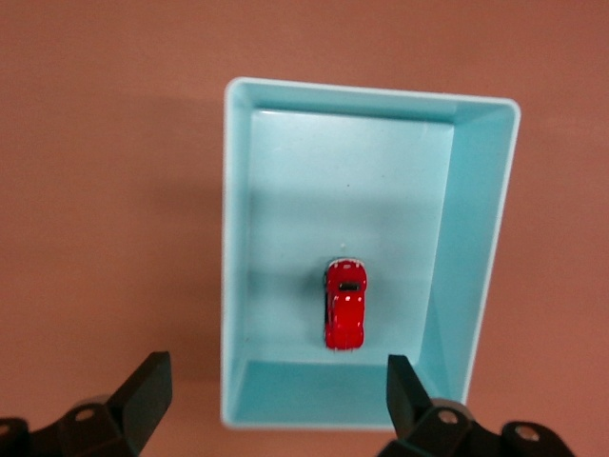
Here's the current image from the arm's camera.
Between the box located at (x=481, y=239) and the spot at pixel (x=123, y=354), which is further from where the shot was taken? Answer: the spot at pixel (x=123, y=354)
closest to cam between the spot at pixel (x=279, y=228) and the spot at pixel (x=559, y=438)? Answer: the spot at pixel (x=559, y=438)
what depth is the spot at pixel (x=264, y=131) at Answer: 392 mm
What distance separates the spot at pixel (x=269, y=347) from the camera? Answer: 448 mm
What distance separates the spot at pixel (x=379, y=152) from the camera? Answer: 403 mm
